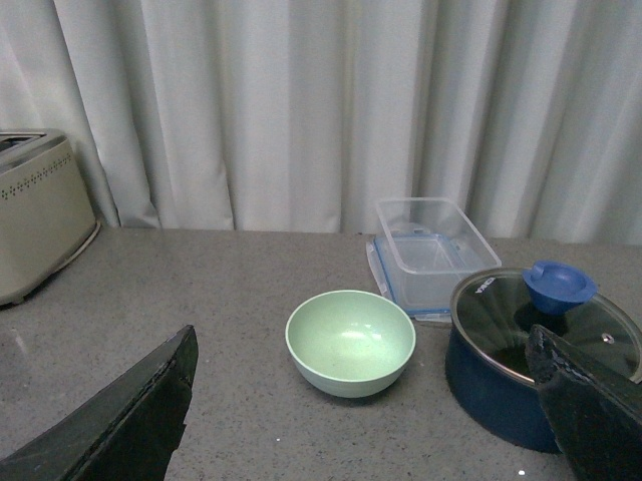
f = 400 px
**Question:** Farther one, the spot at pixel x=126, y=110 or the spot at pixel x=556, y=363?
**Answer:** The spot at pixel x=126, y=110 is deeper.

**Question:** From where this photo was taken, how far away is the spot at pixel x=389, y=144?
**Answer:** Roughly 62.6 centimeters.

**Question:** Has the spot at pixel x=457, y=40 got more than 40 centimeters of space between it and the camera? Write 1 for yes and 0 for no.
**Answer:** 1

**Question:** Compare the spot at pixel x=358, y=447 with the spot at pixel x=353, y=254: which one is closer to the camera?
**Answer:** The spot at pixel x=358, y=447 is nearer the lens.

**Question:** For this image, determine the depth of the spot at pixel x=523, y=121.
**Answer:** About 60.2 centimeters.

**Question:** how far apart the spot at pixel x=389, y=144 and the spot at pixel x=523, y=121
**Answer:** About 20.3 centimeters.

